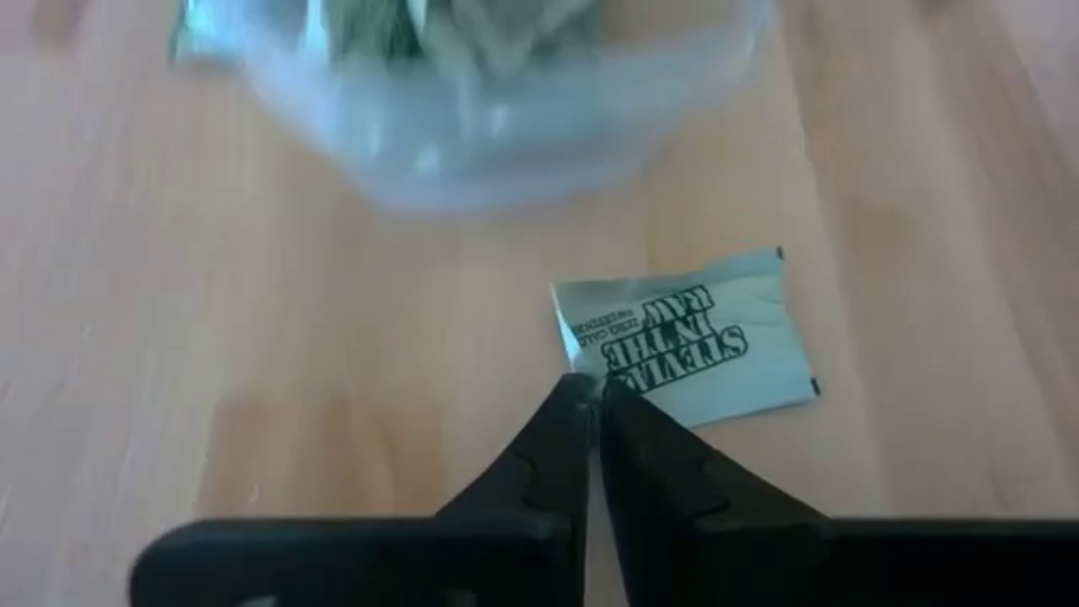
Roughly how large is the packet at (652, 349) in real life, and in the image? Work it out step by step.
True size ≈ 4.6 cm
Endpoints: (571, 363), (794, 327)
Size in the image = sqrt((794 - 571)^2 + (363 - 327)^2) = 226 px
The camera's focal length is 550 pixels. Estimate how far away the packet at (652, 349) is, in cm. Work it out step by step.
Distance from the camera = focal length * true size / size in the image = 550 * 4.6 / 226 = 11.2 cm
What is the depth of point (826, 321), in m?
0.11
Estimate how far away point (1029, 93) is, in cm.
13.5
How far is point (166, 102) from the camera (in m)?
0.11
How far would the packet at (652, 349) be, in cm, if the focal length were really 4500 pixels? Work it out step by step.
Distance from the camera = focal length * true size / size in the image = 4500 * 4.6 / 226 = 91.6 cm
